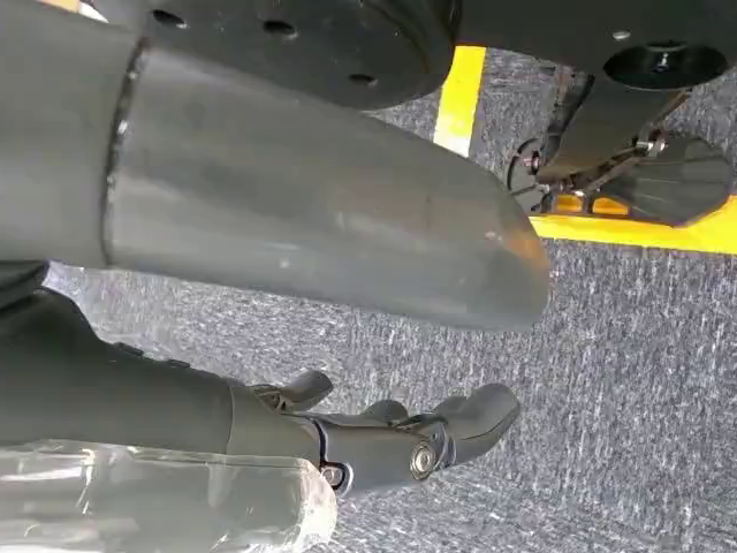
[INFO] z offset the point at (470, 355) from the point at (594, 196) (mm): 100
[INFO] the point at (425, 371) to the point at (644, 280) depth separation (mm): 155
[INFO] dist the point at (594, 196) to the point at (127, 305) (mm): 1020
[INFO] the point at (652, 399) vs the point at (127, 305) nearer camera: point at (652, 399)
